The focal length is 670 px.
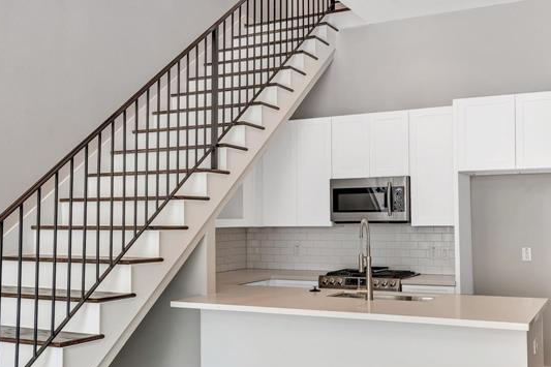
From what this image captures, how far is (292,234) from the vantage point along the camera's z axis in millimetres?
6661

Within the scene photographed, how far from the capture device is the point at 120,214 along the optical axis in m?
4.63

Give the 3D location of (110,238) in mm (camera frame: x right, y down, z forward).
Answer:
(-995, 331, 3995)

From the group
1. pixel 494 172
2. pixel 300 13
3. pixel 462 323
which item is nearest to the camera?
pixel 462 323

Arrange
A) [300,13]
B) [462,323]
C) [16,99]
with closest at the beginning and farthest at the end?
[462,323] < [16,99] < [300,13]

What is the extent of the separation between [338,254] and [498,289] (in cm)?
151

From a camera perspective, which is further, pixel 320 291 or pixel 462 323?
pixel 320 291

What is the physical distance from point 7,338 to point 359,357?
1.97 meters

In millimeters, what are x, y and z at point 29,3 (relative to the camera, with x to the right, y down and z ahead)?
(-1667, -1215, 4546)

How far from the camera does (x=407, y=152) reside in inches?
221

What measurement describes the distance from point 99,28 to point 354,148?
7.60ft

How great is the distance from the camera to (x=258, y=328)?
13.9ft

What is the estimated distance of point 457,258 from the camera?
529cm

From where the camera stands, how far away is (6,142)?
4.35 m

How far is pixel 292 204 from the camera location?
606 cm

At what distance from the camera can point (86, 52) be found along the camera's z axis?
5.01 meters

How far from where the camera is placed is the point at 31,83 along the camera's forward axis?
4545 mm

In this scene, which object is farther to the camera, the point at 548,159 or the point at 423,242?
the point at 423,242

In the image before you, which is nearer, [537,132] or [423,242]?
[537,132]

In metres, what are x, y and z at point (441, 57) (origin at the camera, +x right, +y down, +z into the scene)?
(1.46, -1.10, 5.91)

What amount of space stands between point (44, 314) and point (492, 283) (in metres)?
3.68

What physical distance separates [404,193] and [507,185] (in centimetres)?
87

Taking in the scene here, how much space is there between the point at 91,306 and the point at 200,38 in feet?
7.96
